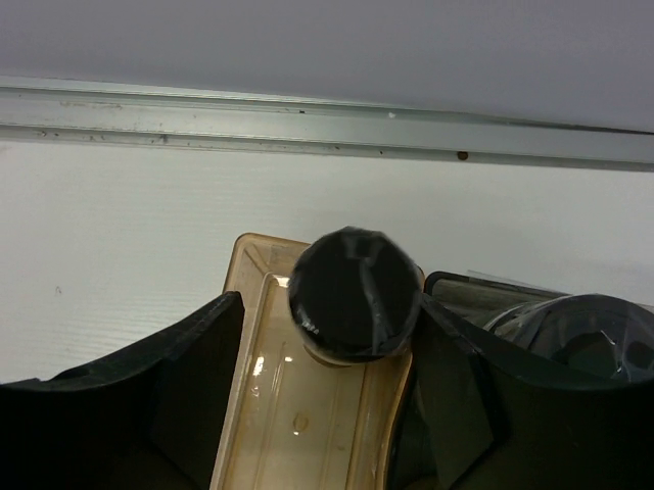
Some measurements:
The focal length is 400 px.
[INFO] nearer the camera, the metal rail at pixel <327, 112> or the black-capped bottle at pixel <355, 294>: the black-capped bottle
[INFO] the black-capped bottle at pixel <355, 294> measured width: 4.1 cm
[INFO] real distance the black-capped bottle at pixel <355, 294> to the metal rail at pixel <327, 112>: 18.1 cm
